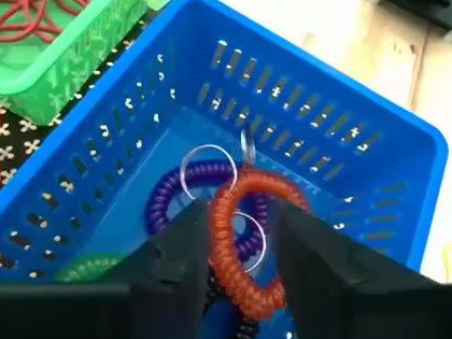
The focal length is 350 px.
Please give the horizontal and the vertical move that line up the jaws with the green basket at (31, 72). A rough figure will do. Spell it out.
sixty-five millimetres left, forty-three millimetres up
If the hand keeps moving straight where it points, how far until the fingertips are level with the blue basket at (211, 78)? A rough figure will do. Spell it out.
fifty-eight millimetres
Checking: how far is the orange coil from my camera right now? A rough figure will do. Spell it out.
one hundred twenty-one millimetres
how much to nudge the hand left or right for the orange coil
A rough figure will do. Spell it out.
seven millimetres right
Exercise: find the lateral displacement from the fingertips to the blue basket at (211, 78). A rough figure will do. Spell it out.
ten millimetres left
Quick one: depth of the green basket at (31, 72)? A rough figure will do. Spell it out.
one hundred six millimetres
